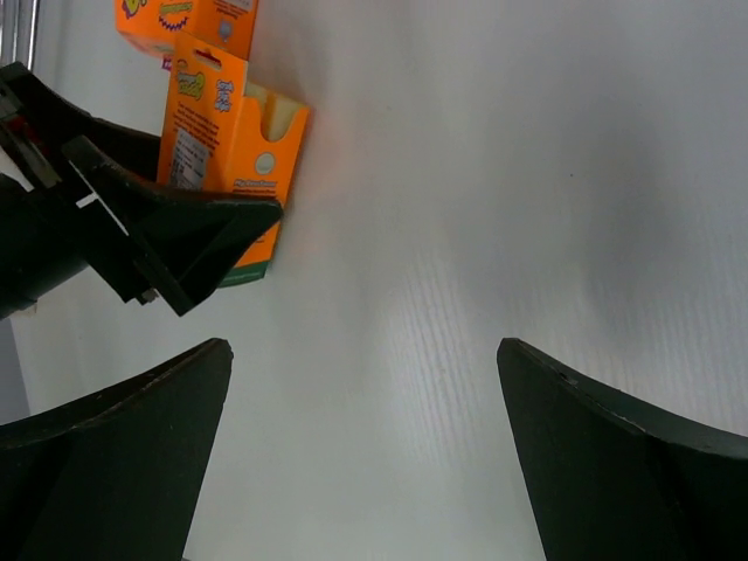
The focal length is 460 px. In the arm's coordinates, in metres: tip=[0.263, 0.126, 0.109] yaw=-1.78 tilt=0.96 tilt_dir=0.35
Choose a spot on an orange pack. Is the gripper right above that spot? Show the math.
Orange pack: at (231, 137)
Where the gripper would land: (483, 308)
Gap right in the image ≈ -0.114 m
Gap up in the image ≈ 0.086 m
Image right, in the arm's axes = (cos(yaw), sin(yaw)) = (cos(-1.78), sin(-1.78)) = (-0.208, -0.978)
Image up, in the arm's axes = (-sin(yaw), cos(yaw)) = (0.978, -0.208)
Move = gap right × image right + gap up × image up = -0.114 × (-0.208, -0.978) + 0.086 × (0.978, -0.208) = (0.108, 0.094) m
New position = tip + move = (0.263, 0.126) + (0.108, 0.094) = (0.371, 0.220) m
Distance to move = √(0.108² + 0.094²) = 0.143 m
Lined up (within 0.02 m)? 0.143 ≥ 0.02, so no
